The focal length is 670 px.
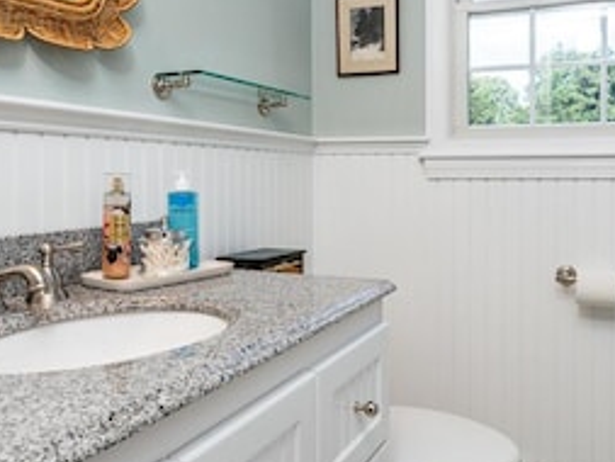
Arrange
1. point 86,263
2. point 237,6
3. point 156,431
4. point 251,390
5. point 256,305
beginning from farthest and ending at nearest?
1. point 237,6
2. point 86,263
3. point 256,305
4. point 251,390
5. point 156,431

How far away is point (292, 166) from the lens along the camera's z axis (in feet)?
7.01

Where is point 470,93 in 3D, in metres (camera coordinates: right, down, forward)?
(0.53, -0.45, 2.09)

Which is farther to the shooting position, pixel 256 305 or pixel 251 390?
pixel 256 305

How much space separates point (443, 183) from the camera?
80.7 inches

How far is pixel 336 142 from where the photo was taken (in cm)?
221

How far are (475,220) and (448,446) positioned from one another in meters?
0.74

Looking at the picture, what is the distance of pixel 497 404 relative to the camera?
201cm

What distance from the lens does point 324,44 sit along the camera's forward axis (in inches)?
87.0

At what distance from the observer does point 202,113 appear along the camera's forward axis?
173cm

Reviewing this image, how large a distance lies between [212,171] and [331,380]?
85 centimetres

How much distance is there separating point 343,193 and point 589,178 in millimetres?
783

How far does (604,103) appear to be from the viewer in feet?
6.21

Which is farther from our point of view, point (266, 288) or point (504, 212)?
point (504, 212)

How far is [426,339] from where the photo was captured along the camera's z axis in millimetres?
2108

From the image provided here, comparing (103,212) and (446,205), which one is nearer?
(103,212)

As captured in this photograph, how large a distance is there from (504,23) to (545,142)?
0.41 metres

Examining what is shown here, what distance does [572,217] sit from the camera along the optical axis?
1.86 meters

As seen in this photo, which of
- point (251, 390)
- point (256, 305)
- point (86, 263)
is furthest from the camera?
point (86, 263)

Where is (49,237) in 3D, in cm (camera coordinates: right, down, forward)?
(-47, 1, 129)

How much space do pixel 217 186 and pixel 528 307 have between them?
3.19ft

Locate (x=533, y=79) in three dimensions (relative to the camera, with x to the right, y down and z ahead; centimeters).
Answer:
(71, -47, 199)

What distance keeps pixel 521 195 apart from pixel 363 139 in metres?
0.54
